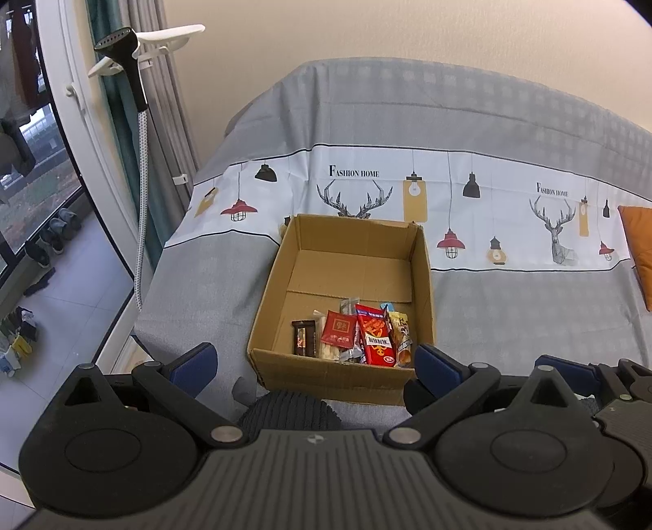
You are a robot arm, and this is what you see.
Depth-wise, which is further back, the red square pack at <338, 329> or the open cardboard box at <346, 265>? I'd go with the open cardboard box.
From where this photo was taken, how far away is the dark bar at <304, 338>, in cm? I'd say 55.0 centimetres.
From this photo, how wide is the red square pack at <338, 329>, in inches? Just about 2.3 inches.
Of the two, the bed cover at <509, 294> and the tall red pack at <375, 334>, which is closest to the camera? I'd say the tall red pack.
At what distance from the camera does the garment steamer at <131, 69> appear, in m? That's 0.552 metres.
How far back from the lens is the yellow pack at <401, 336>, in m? 0.531 metres.
